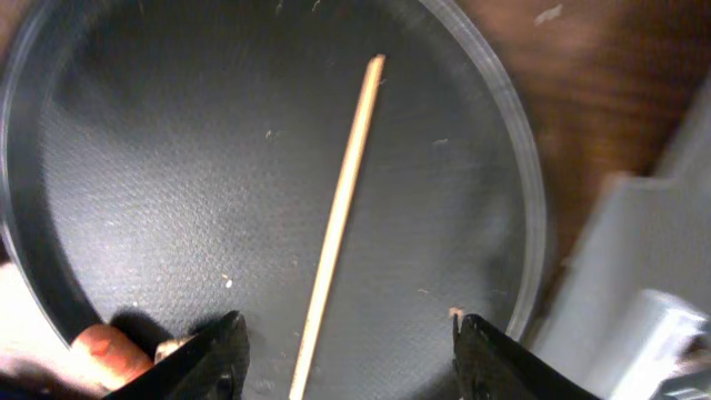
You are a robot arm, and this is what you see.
Measured from the camera, pixel [474, 71] is 7.6 inches away.
From pixel [196, 176] to pixel [40, 380] it is 10.8 inches.
In the comparison between pixel [656, 83] and pixel [130, 175], the closer to the camera is pixel [656, 83].
In this image, the depth of pixel [500, 171] is roughly 8.0 inches.
The distance between the lens and pixel [196, 176] is 9.6 inches.
The estimated distance from pixel [656, 83] to pixel [500, 171] is 3.3 inches.
The depth of pixel [40, 380] is 13.1 inches.
